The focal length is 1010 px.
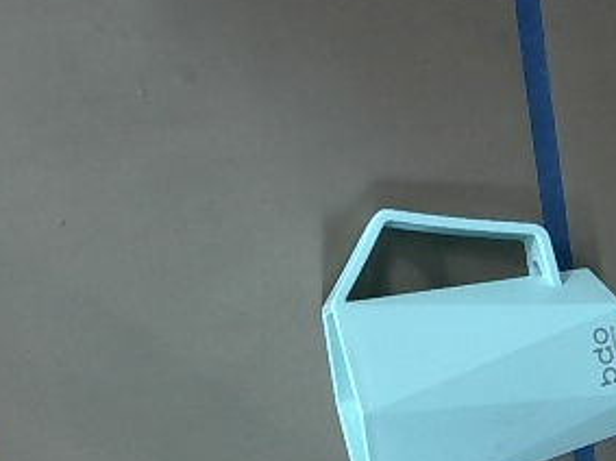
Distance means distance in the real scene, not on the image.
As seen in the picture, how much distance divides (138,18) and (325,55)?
6.8 centimetres

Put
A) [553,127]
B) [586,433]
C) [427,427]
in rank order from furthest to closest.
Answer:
[553,127]
[586,433]
[427,427]

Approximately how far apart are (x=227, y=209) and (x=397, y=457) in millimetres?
115

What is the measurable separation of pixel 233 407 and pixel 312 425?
0.109 ft

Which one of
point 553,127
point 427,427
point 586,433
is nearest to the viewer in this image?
point 427,427

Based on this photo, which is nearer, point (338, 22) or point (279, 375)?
point (338, 22)

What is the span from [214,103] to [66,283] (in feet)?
0.292

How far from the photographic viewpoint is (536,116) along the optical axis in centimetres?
39.1

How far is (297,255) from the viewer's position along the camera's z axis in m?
0.401

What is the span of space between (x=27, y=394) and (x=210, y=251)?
90mm

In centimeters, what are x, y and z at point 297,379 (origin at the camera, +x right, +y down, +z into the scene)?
(-0.4, 6.1, 41.7)

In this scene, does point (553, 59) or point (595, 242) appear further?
point (595, 242)

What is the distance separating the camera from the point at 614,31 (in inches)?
15.05

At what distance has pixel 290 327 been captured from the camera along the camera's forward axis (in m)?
0.409

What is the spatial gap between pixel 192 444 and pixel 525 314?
0.150m

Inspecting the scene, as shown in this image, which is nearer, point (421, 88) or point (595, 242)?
point (421, 88)

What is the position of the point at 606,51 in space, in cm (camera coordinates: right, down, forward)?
(11.7, -7.1, 38.5)

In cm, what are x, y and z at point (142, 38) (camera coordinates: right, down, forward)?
(-5.9, -6.9, 37.0)

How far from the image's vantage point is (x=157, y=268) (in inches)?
15.64

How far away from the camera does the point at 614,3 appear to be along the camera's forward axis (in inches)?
14.91

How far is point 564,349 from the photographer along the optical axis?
35.4 centimetres

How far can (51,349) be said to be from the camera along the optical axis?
404mm

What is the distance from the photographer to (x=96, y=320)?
0.402 m
